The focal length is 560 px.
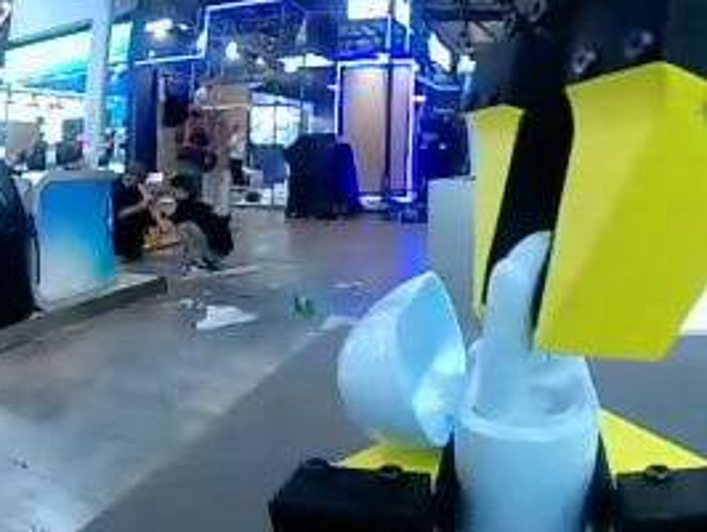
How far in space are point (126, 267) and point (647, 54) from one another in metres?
4.076

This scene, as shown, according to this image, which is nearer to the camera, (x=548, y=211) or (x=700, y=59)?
(x=700, y=59)

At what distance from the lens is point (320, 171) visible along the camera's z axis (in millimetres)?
5472

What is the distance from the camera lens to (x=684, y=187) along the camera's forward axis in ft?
0.170

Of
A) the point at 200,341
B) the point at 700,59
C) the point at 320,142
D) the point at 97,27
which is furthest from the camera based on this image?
the point at 320,142

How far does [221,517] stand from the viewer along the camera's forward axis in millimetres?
317

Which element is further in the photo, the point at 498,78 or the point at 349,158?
the point at 349,158

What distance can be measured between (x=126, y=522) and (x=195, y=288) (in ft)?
11.418

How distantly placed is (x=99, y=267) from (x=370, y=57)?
3.587 m

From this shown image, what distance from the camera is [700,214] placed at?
54 mm

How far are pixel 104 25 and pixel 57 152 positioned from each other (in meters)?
0.951

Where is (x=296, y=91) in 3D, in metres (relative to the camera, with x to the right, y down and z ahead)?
(-0.665, -1.798, 5.747)

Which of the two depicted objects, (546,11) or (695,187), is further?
(546,11)

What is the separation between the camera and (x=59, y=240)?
2803 millimetres

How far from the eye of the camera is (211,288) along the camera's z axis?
3.685m

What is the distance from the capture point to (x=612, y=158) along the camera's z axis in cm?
5.4

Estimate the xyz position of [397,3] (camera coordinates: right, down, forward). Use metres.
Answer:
(0.346, -2.706, 5.399)

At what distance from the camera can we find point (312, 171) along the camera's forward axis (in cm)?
548.3

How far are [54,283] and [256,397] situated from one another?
2.794 m

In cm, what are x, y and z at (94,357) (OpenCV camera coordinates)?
(-125.2, 44.4, 243.5)

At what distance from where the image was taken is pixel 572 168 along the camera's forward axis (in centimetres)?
6.2

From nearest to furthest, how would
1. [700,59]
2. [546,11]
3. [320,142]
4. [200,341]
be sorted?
[700,59]
[546,11]
[200,341]
[320,142]
